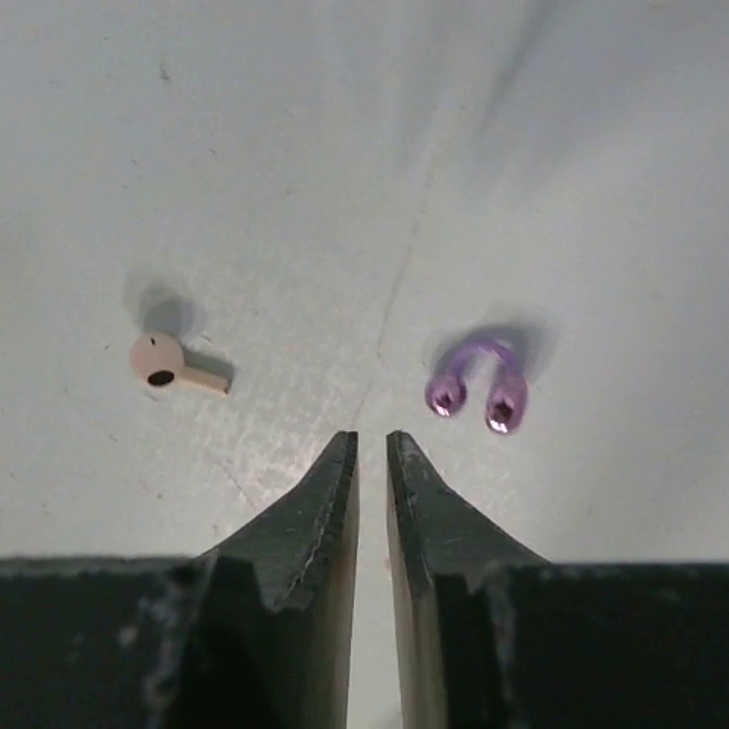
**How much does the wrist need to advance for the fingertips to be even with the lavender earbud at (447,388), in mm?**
Around 36 millimetres

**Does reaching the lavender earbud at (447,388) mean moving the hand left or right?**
Right

